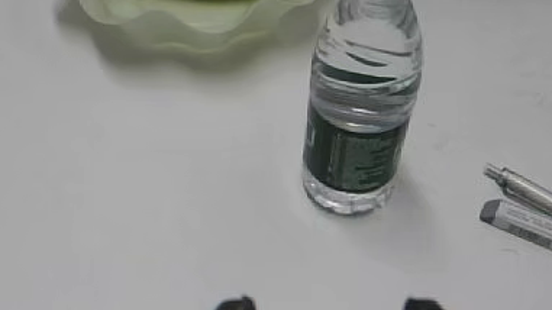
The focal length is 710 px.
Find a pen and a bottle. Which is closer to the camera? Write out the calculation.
Pen: at (522, 189), depth ≈ 45.0 cm
Bottle: at (367, 48), depth ≈ 34.3 cm
Depths: 34.3 < 45.0
Closer: bottle
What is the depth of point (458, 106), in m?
0.502
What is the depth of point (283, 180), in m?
0.447
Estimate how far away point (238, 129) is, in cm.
47.2
